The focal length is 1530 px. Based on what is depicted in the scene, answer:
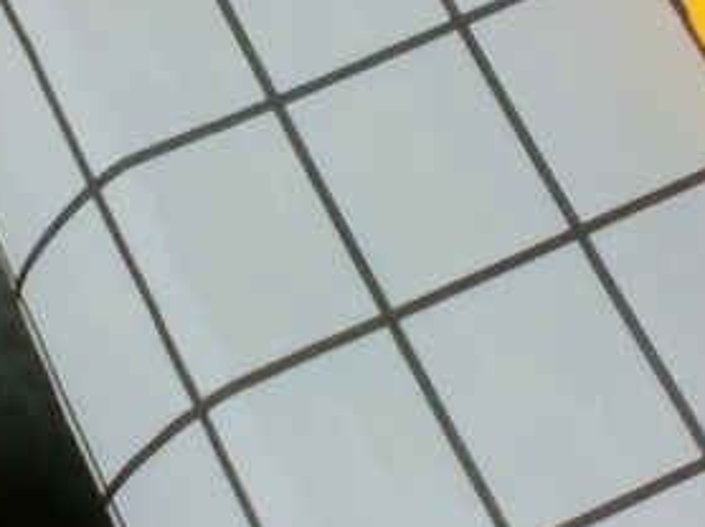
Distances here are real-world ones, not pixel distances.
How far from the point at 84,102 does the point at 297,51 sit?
0.054 meters

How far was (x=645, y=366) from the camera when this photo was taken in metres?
0.339

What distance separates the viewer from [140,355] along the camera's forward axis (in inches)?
13.19

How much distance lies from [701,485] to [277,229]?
0.106m

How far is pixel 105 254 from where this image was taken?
34.1 cm

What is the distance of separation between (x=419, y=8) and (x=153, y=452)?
0.126m

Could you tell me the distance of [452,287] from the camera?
0.341 m

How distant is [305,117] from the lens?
35.3cm

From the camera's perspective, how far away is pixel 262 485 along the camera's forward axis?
32.4cm

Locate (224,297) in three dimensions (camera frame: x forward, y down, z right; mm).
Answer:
(335, 7, -28)

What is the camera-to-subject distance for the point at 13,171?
34.8 centimetres

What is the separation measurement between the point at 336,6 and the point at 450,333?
0.088 meters

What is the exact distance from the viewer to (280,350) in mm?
332

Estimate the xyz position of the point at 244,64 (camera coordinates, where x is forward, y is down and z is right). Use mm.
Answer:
(355, -46, -25)

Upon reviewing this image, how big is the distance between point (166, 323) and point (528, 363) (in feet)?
0.261

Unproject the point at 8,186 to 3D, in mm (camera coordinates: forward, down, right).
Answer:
(348, -18, -79)

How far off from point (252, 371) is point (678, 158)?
10.8 centimetres

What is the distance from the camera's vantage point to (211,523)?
326 mm
